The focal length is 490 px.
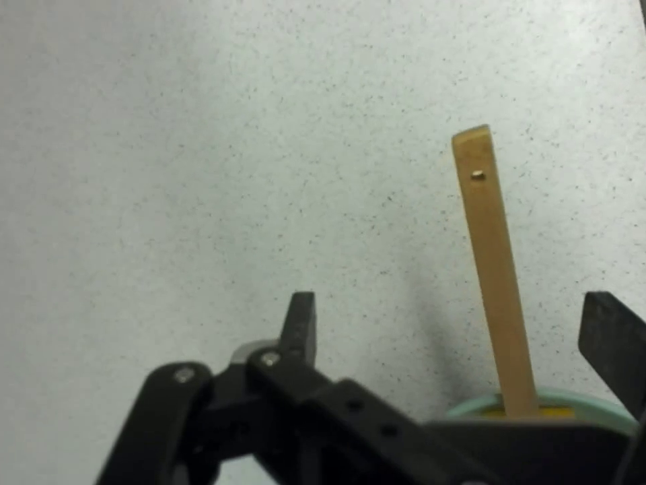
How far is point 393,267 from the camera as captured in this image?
1.091 ft

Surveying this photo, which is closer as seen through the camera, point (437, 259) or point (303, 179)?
point (437, 259)

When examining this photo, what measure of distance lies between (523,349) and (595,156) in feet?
0.53

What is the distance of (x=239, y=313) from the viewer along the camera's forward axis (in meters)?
0.37

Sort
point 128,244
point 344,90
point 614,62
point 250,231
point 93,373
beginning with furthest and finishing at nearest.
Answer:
point 93,373, point 128,244, point 250,231, point 344,90, point 614,62

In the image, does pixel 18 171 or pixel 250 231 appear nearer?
pixel 250 231

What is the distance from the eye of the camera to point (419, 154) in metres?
0.32

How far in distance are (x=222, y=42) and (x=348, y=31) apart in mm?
91

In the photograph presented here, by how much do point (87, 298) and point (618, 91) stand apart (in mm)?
407

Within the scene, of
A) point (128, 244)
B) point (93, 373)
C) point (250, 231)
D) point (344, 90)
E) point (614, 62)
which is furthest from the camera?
point (93, 373)

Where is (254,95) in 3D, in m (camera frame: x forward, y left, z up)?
(0.348, 0.048, 0.102)

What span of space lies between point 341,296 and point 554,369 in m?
0.15

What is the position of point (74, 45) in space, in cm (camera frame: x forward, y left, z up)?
(38.5, 18.7, 14.9)

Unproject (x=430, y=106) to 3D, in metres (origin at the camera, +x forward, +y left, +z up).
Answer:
(0.313, -0.069, 0.087)

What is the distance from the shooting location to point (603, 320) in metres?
0.14

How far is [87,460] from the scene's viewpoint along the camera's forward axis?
0.43 metres

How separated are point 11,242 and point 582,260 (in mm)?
438

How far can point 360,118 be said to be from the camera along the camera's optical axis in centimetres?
32.7

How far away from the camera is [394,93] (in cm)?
31.9

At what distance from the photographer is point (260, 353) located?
0.12 meters

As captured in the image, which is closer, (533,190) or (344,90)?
(533,190)

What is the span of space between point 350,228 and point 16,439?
1.184 ft

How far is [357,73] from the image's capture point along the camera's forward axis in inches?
12.76
